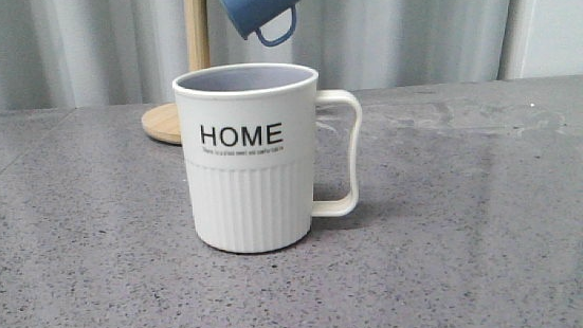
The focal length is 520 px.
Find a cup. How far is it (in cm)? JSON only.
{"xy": [246, 113], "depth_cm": 25.4}
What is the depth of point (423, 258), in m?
0.29
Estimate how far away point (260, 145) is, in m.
0.26
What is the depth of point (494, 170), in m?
0.39
